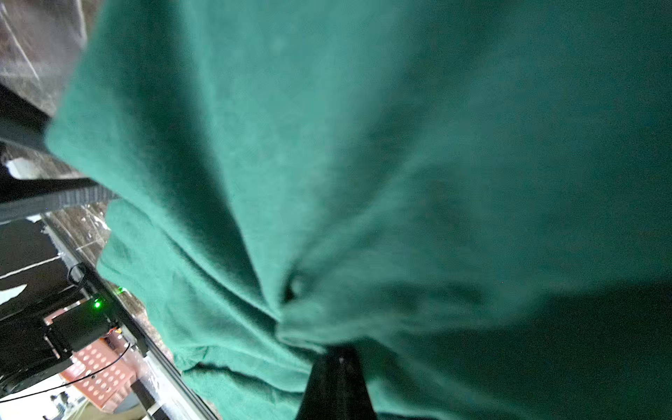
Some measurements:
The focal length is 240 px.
<question>Check if the surface at (151, 405) is closer to camera than the surface at (84, 393).
(a) No
(b) Yes</question>
<answer>(a) No</answer>
<question>Camera distance of the surface at (321, 337)?
(a) 94 mm
(b) 203 mm</question>
<answer>(a) 94 mm</answer>
<question>Which has the larger depth value, the surface at (125, 356) or the surface at (382, 386)?
(a) the surface at (382, 386)
(b) the surface at (125, 356)</question>
<answer>(b) the surface at (125, 356)</answer>
<question>Say the depth of the surface at (139, 388).
(a) 1379 mm
(b) 983 mm
(c) 499 mm
(d) 701 mm</question>
<answer>(d) 701 mm</answer>
<question>I'm wondering how far the surface at (356, 338) is from the surface at (84, 393).
(a) 388 mm
(b) 800 mm</question>
<answer>(b) 800 mm</answer>
